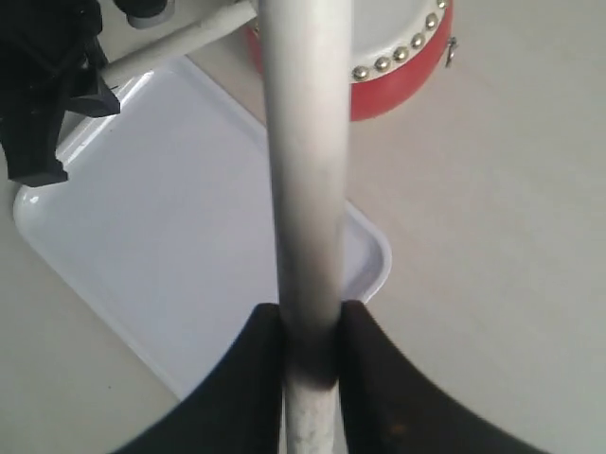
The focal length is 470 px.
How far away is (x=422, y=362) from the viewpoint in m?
0.345

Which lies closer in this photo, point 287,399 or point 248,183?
point 287,399

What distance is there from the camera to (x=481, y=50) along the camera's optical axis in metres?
0.365

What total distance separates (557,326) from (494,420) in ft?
0.265

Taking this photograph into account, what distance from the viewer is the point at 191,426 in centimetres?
6.8

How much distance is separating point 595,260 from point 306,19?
0.352 metres

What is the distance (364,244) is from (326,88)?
0.291m

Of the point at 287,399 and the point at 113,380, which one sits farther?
the point at 113,380

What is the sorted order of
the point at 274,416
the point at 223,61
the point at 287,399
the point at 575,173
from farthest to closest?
1. the point at 223,61
2. the point at 575,173
3. the point at 287,399
4. the point at 274,416

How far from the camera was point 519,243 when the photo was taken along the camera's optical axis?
0.347m

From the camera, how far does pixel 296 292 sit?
0.316ft

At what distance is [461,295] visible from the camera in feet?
1.138

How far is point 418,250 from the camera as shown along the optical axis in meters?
0.353

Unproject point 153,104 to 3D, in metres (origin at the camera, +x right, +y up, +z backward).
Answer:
(-0.121, 0.085, -0.383)

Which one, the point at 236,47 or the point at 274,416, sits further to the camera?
the point at 236,47

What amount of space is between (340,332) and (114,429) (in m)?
0.336

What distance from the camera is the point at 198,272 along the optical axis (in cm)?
36.7

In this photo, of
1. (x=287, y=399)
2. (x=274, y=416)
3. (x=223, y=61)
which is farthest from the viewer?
(x=223, y=61)

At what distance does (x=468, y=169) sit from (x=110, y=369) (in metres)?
0.317

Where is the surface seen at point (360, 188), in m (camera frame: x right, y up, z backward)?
(0.045, 0.015, -0.361)

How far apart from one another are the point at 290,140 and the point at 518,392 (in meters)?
0.336

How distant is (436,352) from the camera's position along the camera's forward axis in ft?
1.131

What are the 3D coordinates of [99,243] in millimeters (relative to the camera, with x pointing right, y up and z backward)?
(-162, -28, -377)
